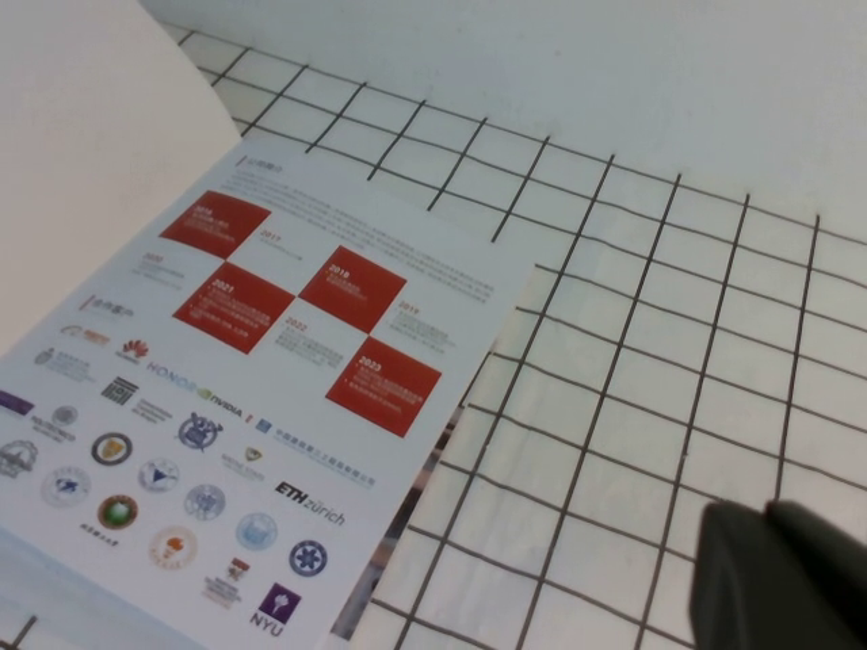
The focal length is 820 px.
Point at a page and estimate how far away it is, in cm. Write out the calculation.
Location: (224, 416)
Opposite edges: (76, 291), (412, 481)
Size in the image = √((412 - 76)² + (481 - 291)²) = 386 px
Real size ≈ 21.4 cm
Distance = focal length · real size / size in the image = 820 · 21.4 / 386 = 45.5 cm
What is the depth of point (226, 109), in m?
0.58
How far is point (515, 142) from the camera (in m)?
0.58
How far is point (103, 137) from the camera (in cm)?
48.9
